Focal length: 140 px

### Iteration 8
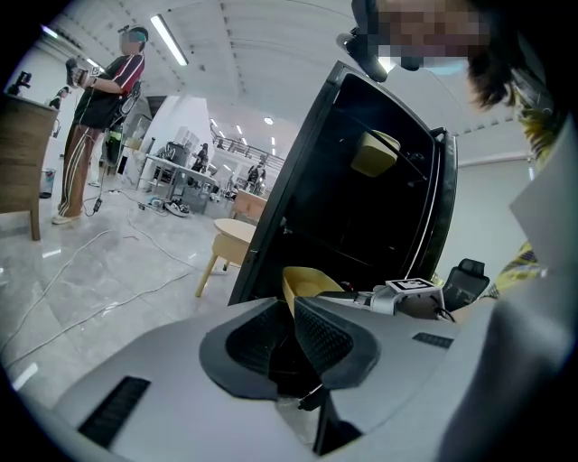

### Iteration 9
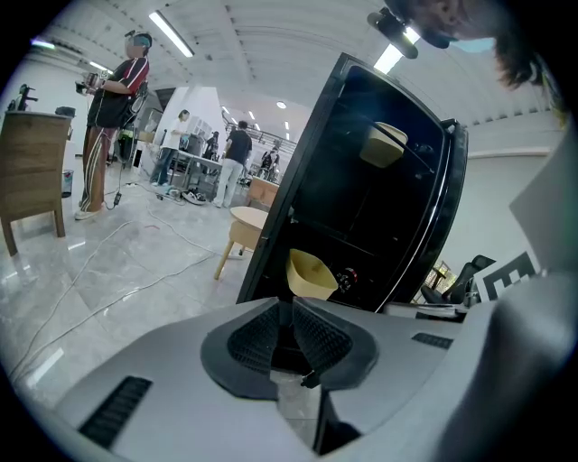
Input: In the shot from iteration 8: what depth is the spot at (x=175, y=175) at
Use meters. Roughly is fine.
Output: 2.2
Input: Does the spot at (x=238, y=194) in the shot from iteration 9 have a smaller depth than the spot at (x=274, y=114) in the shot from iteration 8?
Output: nope
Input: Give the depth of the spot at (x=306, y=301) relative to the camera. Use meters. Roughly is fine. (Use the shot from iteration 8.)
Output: 0.1
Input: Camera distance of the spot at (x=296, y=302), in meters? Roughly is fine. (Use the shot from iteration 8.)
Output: 0.1
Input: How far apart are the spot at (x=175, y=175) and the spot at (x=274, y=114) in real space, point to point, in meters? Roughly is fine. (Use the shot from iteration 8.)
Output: 2.4
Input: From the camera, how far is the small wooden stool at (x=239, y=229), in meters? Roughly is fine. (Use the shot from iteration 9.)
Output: 0.6
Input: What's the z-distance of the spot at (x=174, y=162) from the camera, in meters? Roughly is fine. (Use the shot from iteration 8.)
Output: 2.3
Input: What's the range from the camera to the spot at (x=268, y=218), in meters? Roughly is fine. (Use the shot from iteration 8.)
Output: 0.2
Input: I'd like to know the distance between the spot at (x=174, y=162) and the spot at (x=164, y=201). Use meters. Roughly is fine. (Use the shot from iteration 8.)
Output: 1.4
